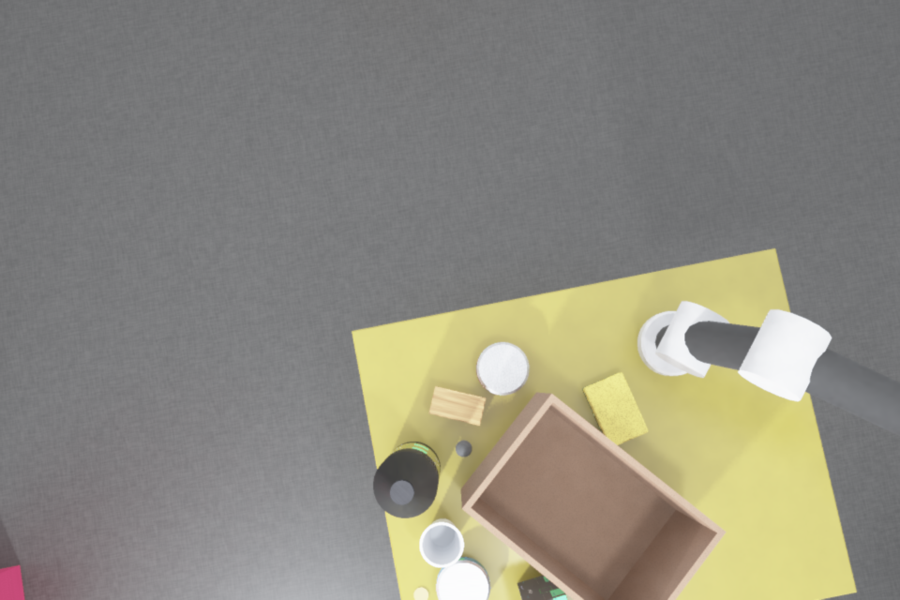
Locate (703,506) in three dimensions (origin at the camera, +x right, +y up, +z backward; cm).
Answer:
(41.0, -33.5, -136.8)

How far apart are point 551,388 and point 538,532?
23.1 centimetres

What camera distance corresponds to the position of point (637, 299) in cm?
140.2

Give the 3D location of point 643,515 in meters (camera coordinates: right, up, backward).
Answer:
(0.312, -0.347, -1.364)

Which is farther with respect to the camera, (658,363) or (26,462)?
(26,462)

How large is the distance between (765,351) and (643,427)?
0.366 meters

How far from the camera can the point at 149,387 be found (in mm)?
2138

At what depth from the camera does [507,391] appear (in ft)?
4.440

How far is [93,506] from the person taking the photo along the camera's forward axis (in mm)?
2109

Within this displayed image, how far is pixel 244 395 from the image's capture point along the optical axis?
84.04 inches

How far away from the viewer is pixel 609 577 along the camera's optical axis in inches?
53.33

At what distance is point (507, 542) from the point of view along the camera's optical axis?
114.9 cm

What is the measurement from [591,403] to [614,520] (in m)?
0.193

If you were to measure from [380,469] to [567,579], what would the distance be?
0.325 meters

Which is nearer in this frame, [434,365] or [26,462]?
[434,365]

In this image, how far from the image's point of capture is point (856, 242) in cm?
216.6
